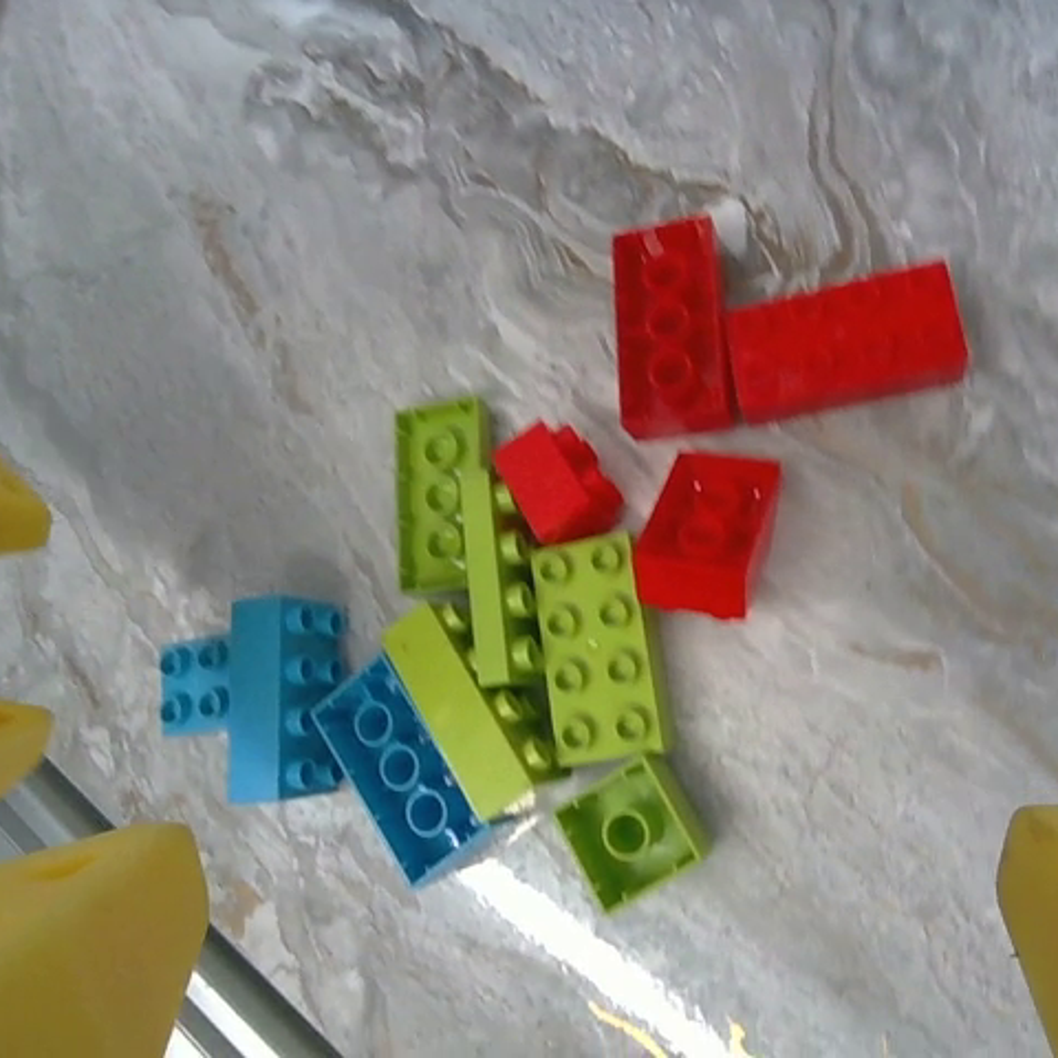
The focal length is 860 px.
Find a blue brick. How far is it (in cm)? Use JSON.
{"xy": [371, 726], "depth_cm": 26.7}
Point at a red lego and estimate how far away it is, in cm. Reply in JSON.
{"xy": [704, 545], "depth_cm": 23.8}
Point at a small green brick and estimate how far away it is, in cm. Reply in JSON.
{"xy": [611, 715], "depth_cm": 24.3}
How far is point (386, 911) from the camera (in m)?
0.27
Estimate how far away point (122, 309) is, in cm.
36.3
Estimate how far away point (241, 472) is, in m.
0.33
